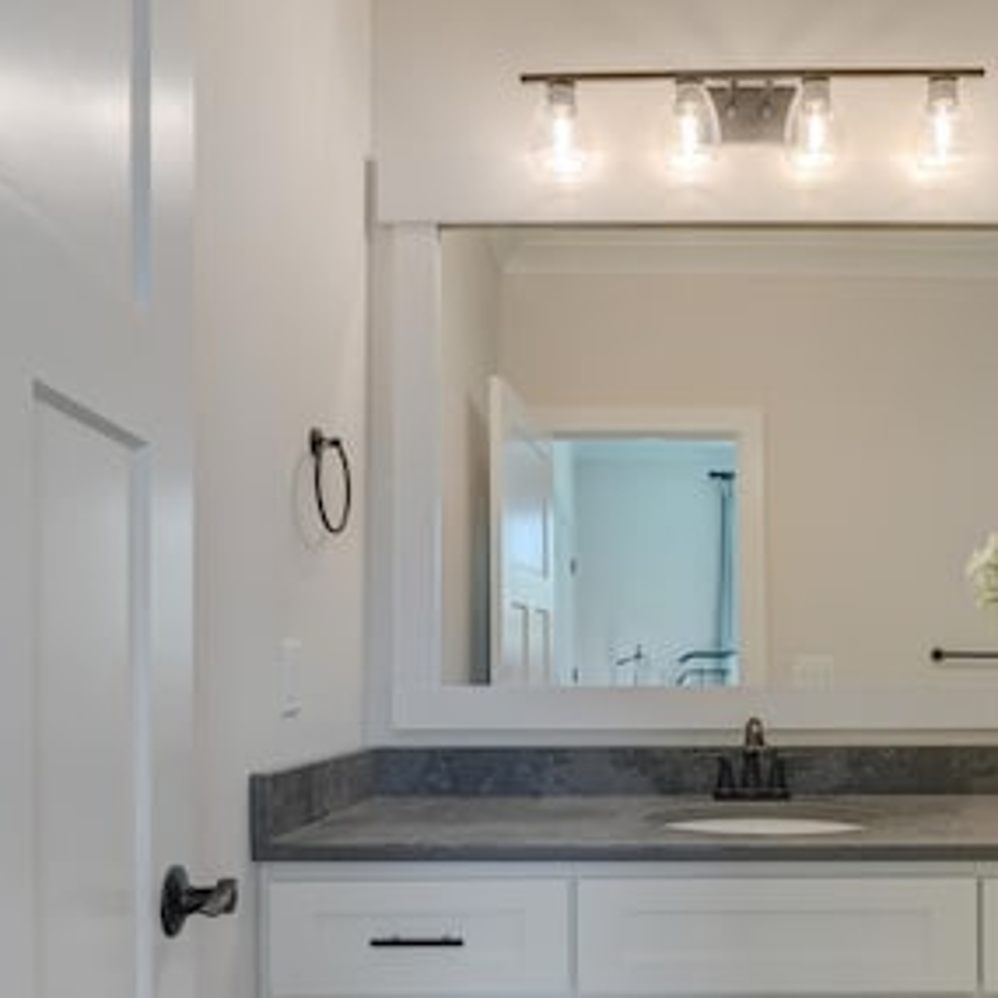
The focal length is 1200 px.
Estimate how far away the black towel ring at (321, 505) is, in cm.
205.5
